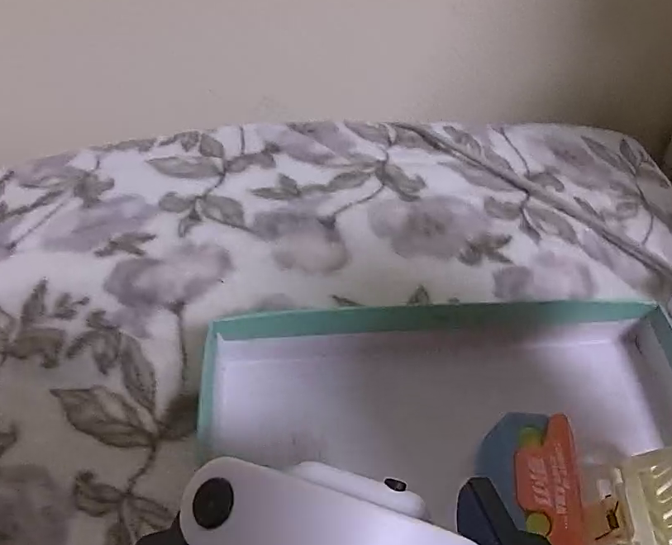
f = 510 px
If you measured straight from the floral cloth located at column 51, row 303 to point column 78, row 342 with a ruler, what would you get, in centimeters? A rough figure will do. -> 4 centimeters
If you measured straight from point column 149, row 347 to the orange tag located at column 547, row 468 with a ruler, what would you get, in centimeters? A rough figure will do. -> 19 centimeters
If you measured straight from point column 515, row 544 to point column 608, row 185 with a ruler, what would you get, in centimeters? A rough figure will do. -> 36 centimeters
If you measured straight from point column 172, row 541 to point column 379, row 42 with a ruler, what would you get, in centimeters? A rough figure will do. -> 38 centimeters
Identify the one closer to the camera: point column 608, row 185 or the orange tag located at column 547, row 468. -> the orange tag located at column 547, row 468
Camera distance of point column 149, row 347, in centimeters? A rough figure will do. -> 24 centimeters
